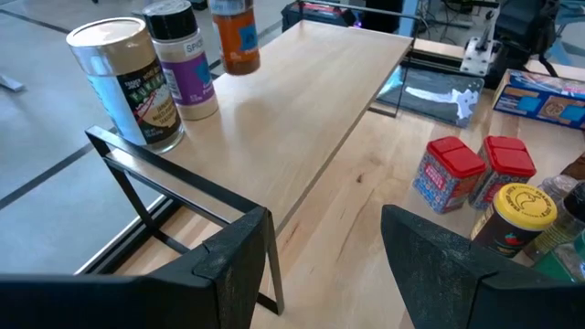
what's the real distance the spot at pixel 438,114 to the spot at pixel 456,74 -> About 15.2 cm.
what's the real distance the spot at pixel 376,122 to the spot at pixel 3,115 -> About 267.9 cm.
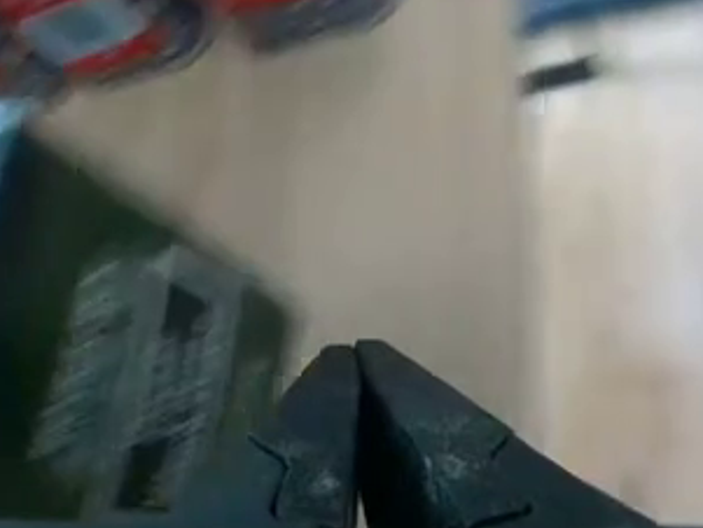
what's the real distance the spot at pixel 353,113 to the spot at pixel 412,470 -> About 11.4 cm.
what's the real distance the spot at pixel 159,1 to the spot at pixel 433,253 -> About 10.1 cm.
